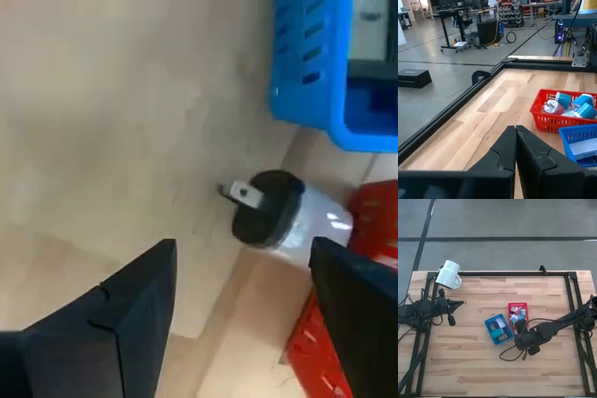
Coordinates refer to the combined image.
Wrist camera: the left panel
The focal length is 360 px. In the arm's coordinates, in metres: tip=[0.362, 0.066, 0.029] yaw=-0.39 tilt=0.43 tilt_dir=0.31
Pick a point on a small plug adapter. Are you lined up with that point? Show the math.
Small plug adapter: pixel (280, 217)
Where the gripper would land: (210, 232)
Error right in the image ≈ 0.019 m
Error up in the image ≈ 0.009 m
Image right, in the arm's axes = (cos(yaw), sin(yaw)) = (cos(-0.39), sin(-0.39)) = (0.925, -0.380)
Image up, in the arm's axes = (-sin(yaw), cos(yaw)) = (0.380, 0.925)
Move = error right × image right + error up × image up = 0.019 × (0.925, -0.380) + 0.009 × (0.380, 0.925) = (0.021, 0.001) m
New position = tip + move = (0.362, 0.066) + (0.021, 0.001) = (0.383, 0.067) m
Distance to move = √(0.021² + 0.001²) = 0.021 m
Lined up (within 0.02 m)? 0.021 ≥ 0.02, so no
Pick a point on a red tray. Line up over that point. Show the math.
Red tray: pixel (385, 239)
Where the gripper would land: (210, 232)
Error right in the image ≈ 0.062 m
Error up in the image ≈ -0.001 m
Image right, in the arm's axes = (cos(yaw), sin(yaw)) = (cos(-0.39), sin(-0.39)) = (0.925, -0.380)
Image up, in the arm's axes = (-sin(yaw), cos(yaw)) = (0.380, 0.925)
Move = error right × image right + error up × image up = 0.062 × (0.925, -0.380) + (-0.001) × (0.380, 0.925) = (0.057, -0.024) m
New position = tip + move = (0.362, 0.066) + (0.057, -0.024) = (0.419, 0.042) m
Distance to move = √(0.057² + (-0.024)²) = 0.062 m
Lined up before the move (within 0.02 m)? 0.062 ≥ 0.02, so no
